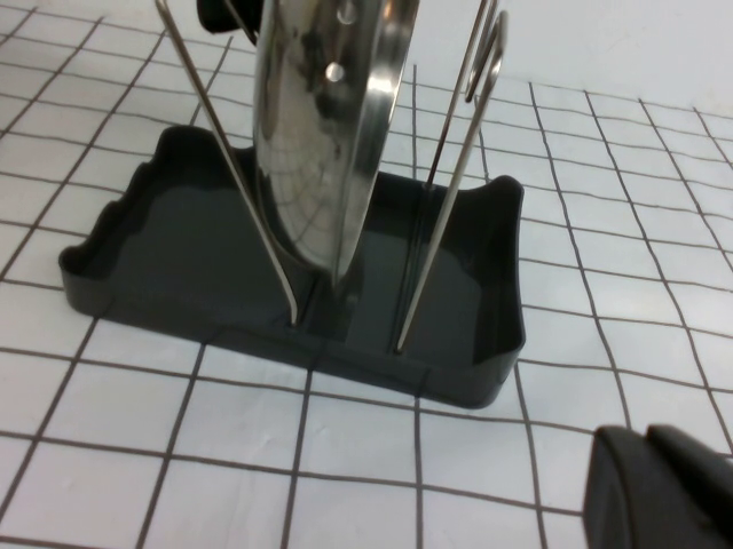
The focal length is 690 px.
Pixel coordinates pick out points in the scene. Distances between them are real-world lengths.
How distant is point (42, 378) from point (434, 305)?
0.186m

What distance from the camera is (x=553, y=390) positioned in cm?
33.5

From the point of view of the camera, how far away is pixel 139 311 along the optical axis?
0.301 metres

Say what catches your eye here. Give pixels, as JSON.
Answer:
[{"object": "pot lid", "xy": [326, 125]}, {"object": "rack", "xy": [300, 271]}]

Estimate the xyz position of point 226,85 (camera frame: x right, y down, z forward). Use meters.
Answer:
(-0.097, -0.143, 0.489)

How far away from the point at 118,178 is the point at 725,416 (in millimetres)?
343

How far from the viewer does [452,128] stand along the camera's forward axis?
0.498 m

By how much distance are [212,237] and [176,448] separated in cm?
12.9

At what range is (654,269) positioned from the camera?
0.423 meters

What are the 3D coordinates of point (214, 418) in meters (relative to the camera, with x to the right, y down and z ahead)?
(-0.062, 0.053, 0.288)

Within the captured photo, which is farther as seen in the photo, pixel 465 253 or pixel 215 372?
pixel 465 253

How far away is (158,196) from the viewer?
381 millimetres

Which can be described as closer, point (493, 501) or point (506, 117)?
point (493, 501)

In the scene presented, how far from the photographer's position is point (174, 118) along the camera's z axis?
0.448m

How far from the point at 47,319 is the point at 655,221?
0.370 meters

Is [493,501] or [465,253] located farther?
[465,253]

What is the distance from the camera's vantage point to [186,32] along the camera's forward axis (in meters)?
0.533

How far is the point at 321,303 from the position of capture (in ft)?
1.124
